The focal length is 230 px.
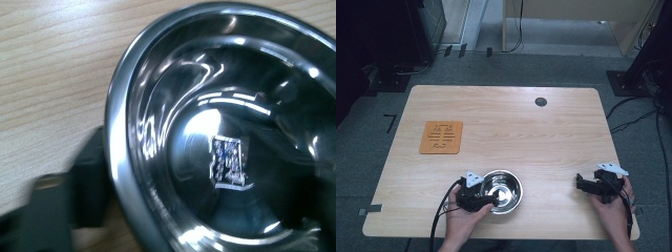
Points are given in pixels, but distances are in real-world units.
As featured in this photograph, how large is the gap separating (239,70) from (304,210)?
64mm

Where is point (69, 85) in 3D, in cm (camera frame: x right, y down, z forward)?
(-5.4, -2.2, 12.4)

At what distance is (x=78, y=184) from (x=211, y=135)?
5.9 cm

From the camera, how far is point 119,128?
6.2 centimetres

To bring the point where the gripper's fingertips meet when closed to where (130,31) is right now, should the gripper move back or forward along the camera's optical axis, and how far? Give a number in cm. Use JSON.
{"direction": "forward", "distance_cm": 3.8}

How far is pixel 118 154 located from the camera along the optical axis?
6.0cm

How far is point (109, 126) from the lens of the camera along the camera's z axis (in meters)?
0.062

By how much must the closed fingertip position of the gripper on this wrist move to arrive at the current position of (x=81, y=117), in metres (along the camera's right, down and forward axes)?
(-0.052, -0.012, 0.004)

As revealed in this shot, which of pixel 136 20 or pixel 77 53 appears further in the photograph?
pixel 136 20

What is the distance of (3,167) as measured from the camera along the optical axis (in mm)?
99

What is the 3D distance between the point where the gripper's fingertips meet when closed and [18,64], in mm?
98

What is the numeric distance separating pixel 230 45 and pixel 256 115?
3.6cm

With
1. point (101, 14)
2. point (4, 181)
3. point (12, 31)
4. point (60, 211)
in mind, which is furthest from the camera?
point (101, 14)

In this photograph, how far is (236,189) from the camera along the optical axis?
0.093 m

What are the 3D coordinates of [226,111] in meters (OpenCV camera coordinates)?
(0.028, -0.007, 0.110)

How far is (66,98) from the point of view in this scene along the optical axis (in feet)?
0.396

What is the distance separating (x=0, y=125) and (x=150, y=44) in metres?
0.085

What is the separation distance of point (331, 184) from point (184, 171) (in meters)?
0.050

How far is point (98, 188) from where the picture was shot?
0.068m

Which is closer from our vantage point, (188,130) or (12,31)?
(188,130)

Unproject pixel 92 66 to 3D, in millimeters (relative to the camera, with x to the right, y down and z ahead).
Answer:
(-44, -35, 133)

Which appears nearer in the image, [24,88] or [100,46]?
[24,88]

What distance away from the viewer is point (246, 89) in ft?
0.370

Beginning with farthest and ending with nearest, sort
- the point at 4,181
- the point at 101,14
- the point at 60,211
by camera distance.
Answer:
the point at 101,14, the point at 4,181, the point at 60,211

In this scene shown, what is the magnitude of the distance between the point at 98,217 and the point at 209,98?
0.071m

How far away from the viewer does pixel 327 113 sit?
102mm

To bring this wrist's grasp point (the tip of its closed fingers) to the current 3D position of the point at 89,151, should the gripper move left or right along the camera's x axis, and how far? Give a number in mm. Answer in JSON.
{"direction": "left", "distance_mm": 33}
